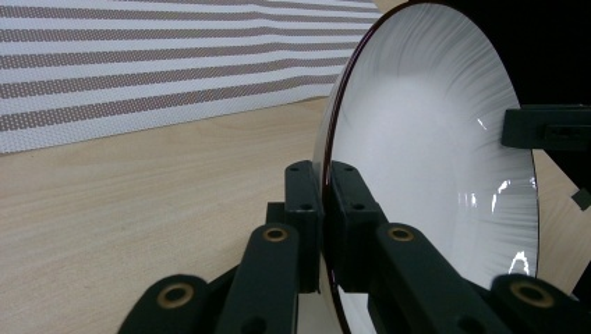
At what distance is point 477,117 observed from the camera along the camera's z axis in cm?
19.3

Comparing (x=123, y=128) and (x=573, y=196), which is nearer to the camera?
(x=123, y=128)

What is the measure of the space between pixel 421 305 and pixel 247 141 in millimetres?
185

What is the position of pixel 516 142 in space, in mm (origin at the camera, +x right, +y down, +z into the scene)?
(140, -16, 190)

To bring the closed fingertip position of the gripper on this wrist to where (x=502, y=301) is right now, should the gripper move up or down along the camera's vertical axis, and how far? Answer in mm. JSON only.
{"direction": "down", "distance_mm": 17}

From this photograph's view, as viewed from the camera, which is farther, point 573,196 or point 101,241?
point 573,196

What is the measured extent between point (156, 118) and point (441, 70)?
7.10 inches

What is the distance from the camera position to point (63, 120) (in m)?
0.17

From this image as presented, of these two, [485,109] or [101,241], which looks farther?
[485,109]

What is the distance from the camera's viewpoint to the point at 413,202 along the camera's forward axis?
175mm

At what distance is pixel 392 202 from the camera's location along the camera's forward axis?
0.17 metres

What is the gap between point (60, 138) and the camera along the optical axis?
16.9cm

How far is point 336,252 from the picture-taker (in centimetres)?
8.2

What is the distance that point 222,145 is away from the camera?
0.689 feet

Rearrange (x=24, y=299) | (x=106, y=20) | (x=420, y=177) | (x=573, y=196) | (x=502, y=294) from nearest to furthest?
(x=502, y=294) → (x=24, y=299) → (x=420, y=177) → (x=106, y=20) → (x=573, y=196)

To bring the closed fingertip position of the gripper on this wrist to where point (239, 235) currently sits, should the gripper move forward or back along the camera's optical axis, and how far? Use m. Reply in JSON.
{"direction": "forward", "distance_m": 0.069}

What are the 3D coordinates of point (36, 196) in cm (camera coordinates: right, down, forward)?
(-13.0, 1.5, 15.0)

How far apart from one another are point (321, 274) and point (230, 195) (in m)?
0.12

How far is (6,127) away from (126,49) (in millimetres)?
92

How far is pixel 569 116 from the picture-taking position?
0.564ft

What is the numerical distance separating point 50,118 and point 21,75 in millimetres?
35

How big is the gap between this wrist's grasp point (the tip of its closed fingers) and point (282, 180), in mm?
104

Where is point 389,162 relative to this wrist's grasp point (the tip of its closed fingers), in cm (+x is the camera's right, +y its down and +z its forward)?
(4.3, -1.0, 5.5)

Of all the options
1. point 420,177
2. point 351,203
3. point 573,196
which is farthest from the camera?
point 573,196

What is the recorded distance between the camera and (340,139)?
0.15 meters

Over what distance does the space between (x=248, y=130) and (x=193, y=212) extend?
77 millimetres

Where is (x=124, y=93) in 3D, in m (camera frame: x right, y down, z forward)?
(-0.113, -0.049, 0.200)
